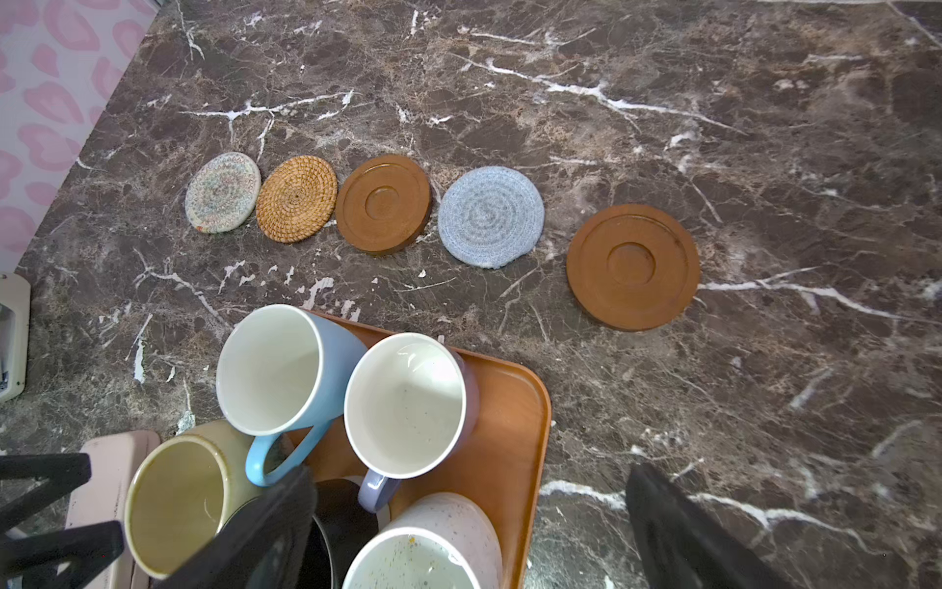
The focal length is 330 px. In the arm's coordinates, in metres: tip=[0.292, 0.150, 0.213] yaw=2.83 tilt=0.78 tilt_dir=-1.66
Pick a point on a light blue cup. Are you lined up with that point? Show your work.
Light blue cup: pixel (289, 357)
Spot straight below the gripper: (513, 427)
Gap right in the image: about -0.172 m
Gap up in the image: about 0.053 m
Image right, in the arm's axes = (cos(yaw), sin(yaw)) = (cos(2.83), sin(2.83)) = (-0.952, 0.307)
Image up, in the arm's axes = (-sin(yaw), cos(yaw)) = (-0.307, -0.952)
Move = gap right * image right + gap up * image up = -0.172 * (-0.952, 0.307) + 0.053 * (-0.307, -0.952) = (0.147, -0.103) m
Target = tip + move = (0.292, 0.150) + (0.147, -0.103) = (0.439, 0.047) m
Distance to move = sqrt(0.147^2 + (-0.103)^2) = 0.179 m
Lined up (within 0.02 m)? 0.179 >= 0.02, so no
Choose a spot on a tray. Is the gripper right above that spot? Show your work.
Tray: pixel (492, 471)
Spot straight below the gripper: (513, 427)
Gap right in the image: about -0.019 m
Gap up in the image: about -0.032 m
Image right, in the arm's axes = (cos(yaw), sin(yaw)) = (cos(2.83), sin(2.83)) = (-0.952, 0.307)
Image up, in the arm's axes = (-sin(yaw), cos(yaw)) = (-0.307, -0.952)
Move = gap right * image right + gap up * image up = -0.019 * (-0.952, 0.307) + (-0.032) * (-0.307, -0.952) = (0.028, 0.025) m
Target = tip + move = (0.292, 0.150) + (0.028, 0.025) = (0.320, 0.175) m
Distance to move = sqrt(0.028^2 + 0.025^2) = 0.038 m
Lined up (within 0.02 m)? 0.038 >= 0.02, so no
